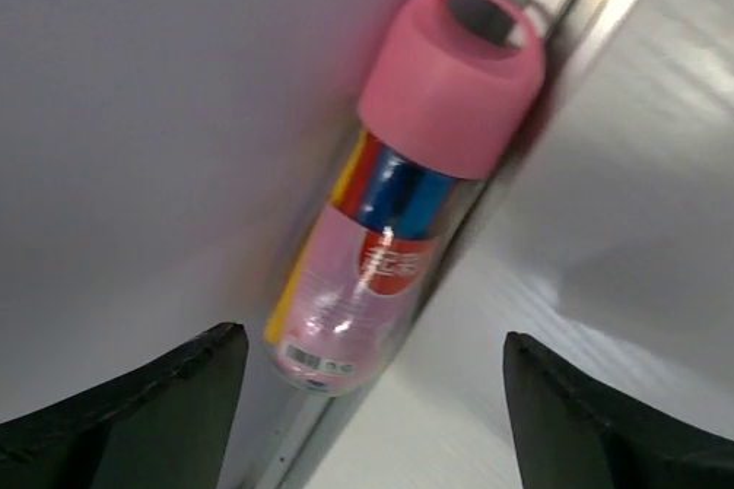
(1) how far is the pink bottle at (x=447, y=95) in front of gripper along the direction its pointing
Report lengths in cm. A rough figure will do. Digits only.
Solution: 4
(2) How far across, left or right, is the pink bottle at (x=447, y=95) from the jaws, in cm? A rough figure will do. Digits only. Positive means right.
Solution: +2
